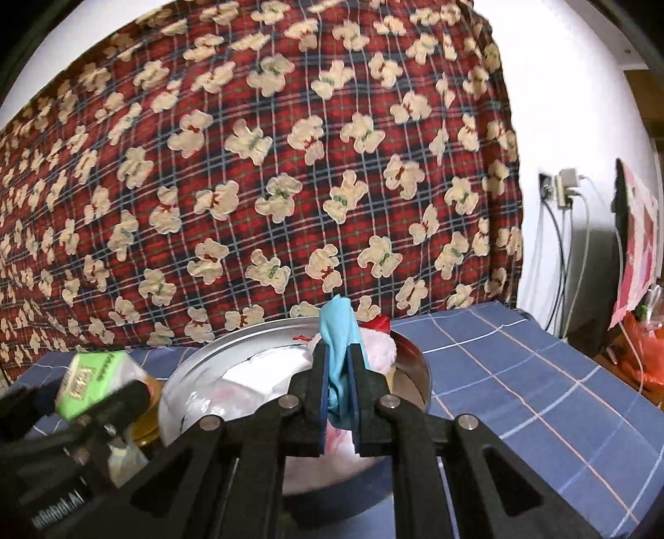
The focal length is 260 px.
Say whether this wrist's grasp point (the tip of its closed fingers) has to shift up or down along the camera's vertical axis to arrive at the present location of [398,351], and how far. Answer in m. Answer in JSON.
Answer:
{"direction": "down", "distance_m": 0.038}

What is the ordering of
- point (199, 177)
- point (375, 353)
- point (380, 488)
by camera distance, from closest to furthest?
point (380, 488)
point (375, 353)
point (199, 177)

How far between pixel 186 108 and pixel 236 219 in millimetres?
212

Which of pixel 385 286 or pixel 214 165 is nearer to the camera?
pixel 214 165

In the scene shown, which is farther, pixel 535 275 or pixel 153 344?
pixel 535 275

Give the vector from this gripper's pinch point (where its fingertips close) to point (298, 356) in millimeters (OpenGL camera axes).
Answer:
(-53, -64, -222)

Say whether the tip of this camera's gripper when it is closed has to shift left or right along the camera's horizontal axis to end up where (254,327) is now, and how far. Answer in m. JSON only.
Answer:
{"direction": "left", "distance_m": 0.112}

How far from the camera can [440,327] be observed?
0.419 metres

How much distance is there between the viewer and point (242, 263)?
385 mm

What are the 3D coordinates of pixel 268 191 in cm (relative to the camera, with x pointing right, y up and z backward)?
(-10.0, 14.2, -35.7)

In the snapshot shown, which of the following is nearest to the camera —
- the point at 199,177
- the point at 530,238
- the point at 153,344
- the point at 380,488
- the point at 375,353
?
the point at 380,488

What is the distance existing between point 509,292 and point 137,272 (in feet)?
2.403

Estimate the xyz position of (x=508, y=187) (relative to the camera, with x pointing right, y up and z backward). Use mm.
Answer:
(343, 195, -391)

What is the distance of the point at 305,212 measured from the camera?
38.7 centimetres

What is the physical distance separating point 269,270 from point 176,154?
0.818 ft

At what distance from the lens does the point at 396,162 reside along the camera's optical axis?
0.380 metres

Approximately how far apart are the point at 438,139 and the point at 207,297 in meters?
0.478

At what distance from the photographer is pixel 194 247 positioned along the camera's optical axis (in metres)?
0.357

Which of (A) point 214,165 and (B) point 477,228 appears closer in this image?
(A) point 214,165

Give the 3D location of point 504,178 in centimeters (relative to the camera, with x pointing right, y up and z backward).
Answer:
(33.0, 20.9, -38.6)

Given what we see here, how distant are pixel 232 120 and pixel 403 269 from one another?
377mm

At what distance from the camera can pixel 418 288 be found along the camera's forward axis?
1.494 ft

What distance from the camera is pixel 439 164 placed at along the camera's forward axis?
1.268 ft

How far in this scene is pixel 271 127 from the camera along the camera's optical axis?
0.329 meters

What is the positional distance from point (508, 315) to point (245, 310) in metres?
0.489

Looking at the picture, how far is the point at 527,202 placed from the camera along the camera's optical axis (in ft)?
1.506

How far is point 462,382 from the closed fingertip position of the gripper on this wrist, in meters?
0.233
